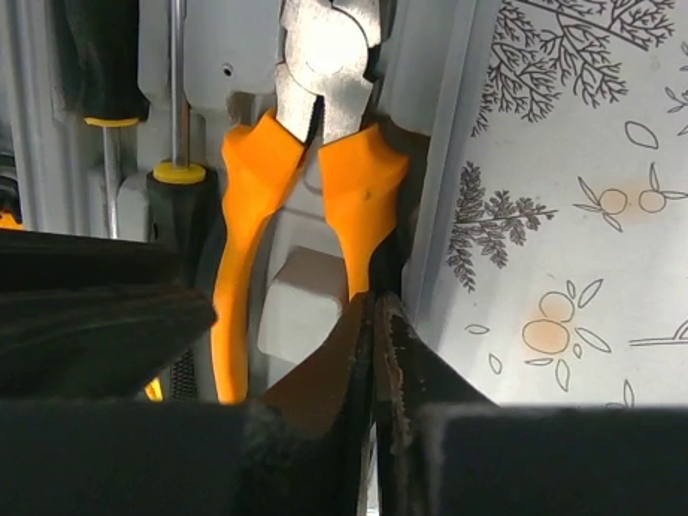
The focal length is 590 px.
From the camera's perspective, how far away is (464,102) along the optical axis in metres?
0.133

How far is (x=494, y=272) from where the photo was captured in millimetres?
161

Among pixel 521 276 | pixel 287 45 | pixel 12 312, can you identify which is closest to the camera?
pixel 12 312

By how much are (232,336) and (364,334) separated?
0.070 metres

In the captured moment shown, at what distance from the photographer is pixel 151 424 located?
0.035 m

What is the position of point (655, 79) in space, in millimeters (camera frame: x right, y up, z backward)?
(72, 41, -128)

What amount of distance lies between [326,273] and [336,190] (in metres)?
0.033

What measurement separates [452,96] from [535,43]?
27 millimetres

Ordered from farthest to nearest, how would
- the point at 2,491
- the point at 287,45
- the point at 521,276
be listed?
the point at 521,276 > the point at 287,45 > the point at 2,491

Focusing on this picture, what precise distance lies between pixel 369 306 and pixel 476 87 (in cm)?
5.8

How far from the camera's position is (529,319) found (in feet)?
0.534

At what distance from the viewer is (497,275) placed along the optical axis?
0.161 m

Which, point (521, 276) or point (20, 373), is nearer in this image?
point (20, 373)

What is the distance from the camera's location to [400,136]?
5.49 inches

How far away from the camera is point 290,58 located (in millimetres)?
132

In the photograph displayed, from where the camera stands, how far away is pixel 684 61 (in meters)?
0.125

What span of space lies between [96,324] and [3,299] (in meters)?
0.016

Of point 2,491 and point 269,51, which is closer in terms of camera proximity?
point 2,491

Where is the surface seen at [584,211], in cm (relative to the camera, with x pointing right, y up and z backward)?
(6.2, 1.2, -14.6)

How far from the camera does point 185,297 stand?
13.5 centimetres

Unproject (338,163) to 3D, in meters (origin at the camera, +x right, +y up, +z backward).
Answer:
(-0.001, 0.022, -0.137)

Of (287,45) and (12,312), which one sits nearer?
(12,312)

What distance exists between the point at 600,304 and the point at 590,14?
0.074 meters
